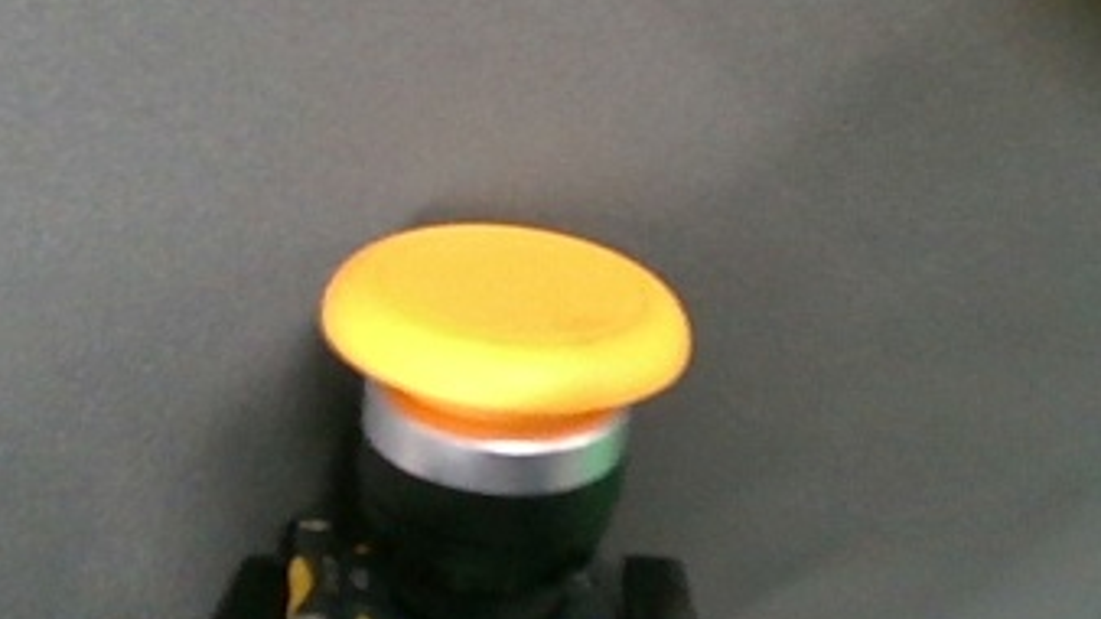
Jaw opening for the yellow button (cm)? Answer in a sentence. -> That'd be about 3.8 cm.
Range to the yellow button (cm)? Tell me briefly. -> Depth: 12.6 cm.
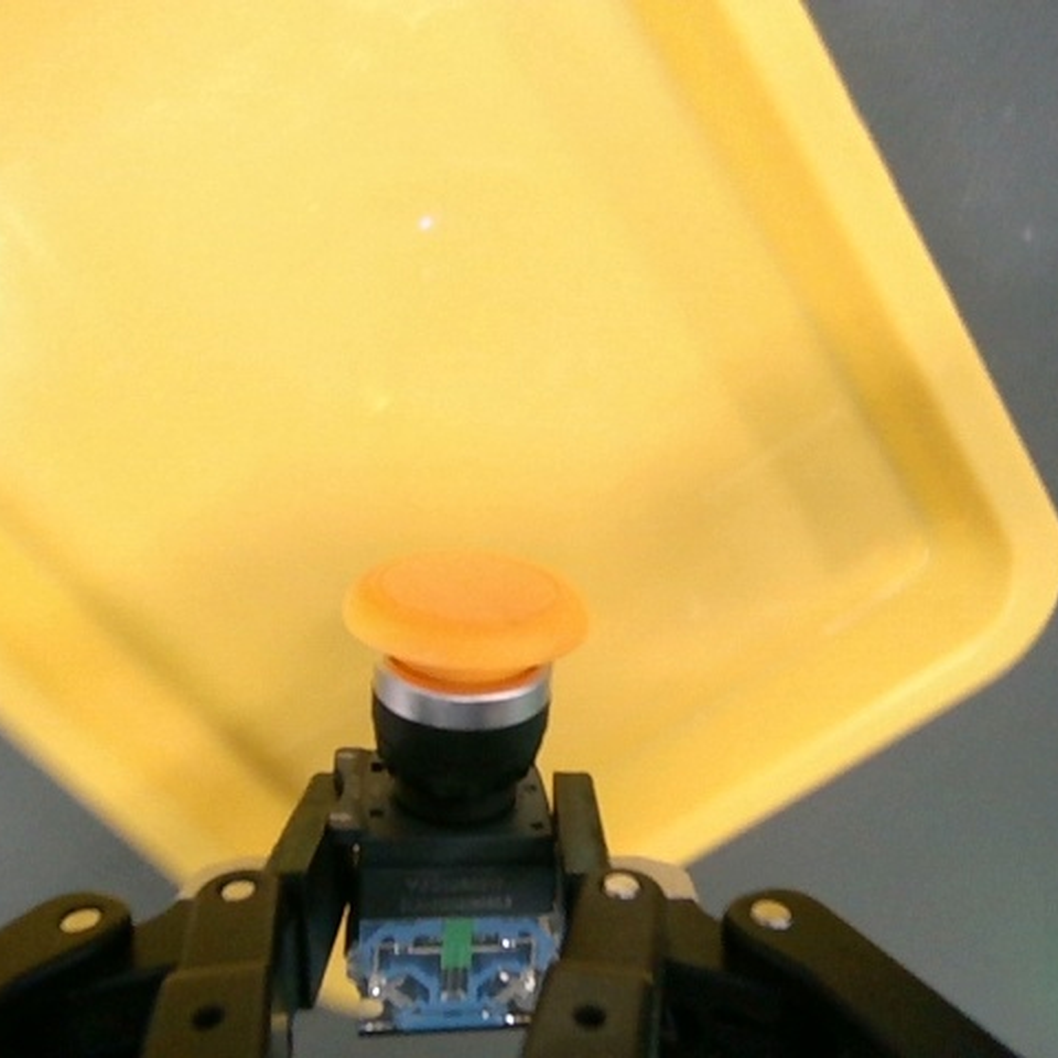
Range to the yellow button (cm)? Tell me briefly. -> Depth: 13.0 cm.
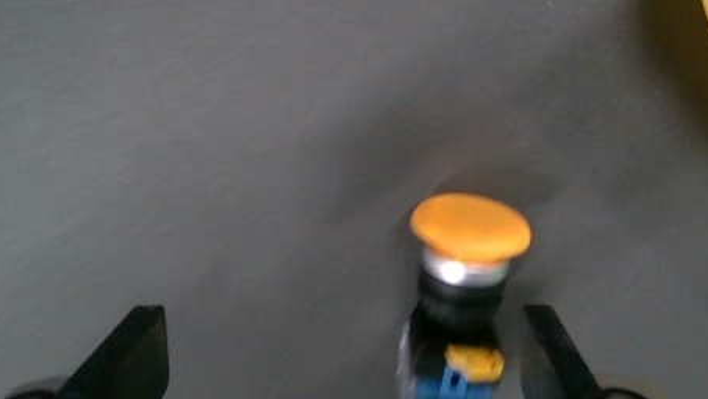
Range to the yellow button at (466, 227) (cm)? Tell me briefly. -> Depth: 19.4 cm.
